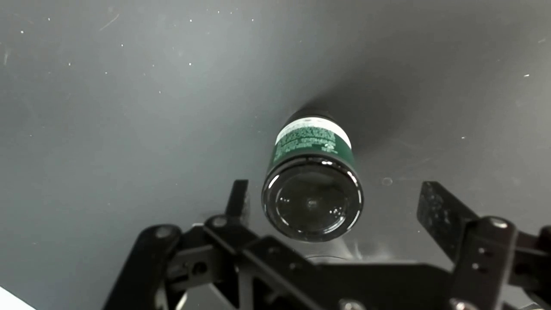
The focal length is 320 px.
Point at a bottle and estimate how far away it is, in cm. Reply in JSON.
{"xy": [312, 193], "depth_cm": 18.6}
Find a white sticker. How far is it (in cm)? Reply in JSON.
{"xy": [308, 122], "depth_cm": 22.9}
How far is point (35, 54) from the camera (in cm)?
29.5
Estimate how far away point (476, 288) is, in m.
0.075
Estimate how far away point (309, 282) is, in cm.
7.8
